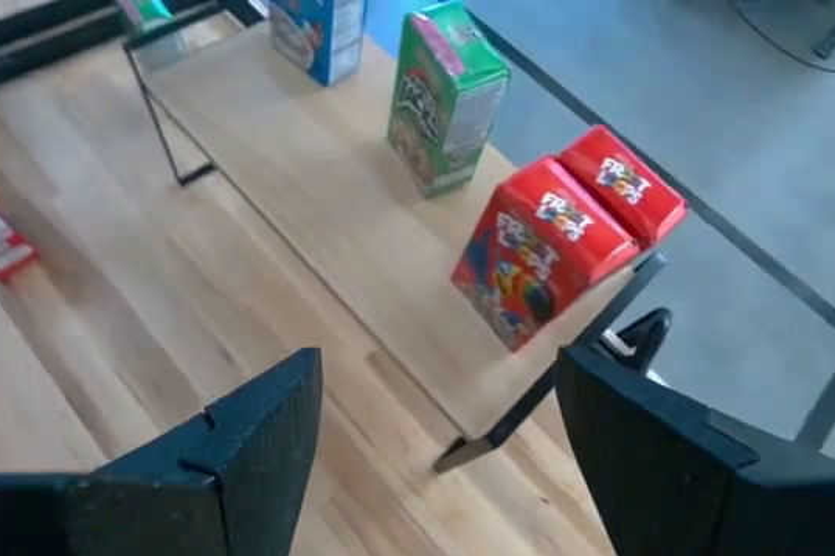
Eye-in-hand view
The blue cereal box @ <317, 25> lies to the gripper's left.
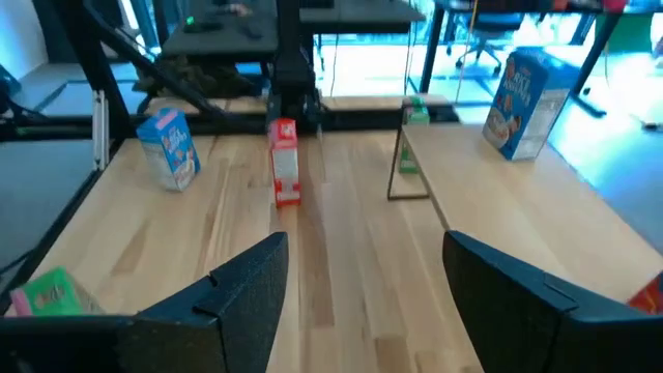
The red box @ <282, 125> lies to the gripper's left.
